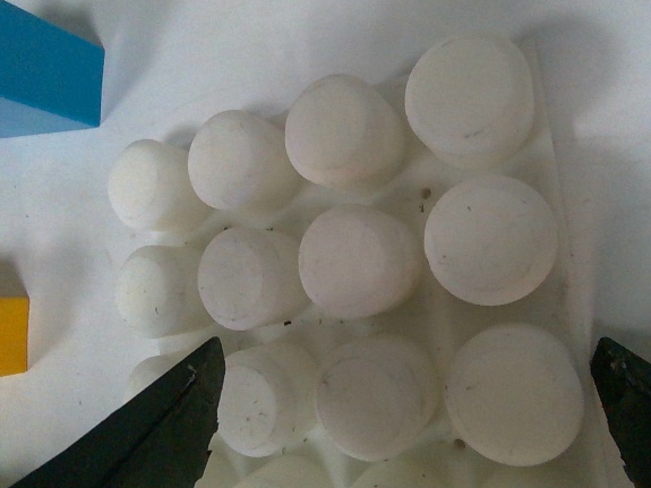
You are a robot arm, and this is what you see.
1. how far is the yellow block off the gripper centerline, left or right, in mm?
156 left
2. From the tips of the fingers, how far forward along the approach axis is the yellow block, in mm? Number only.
76
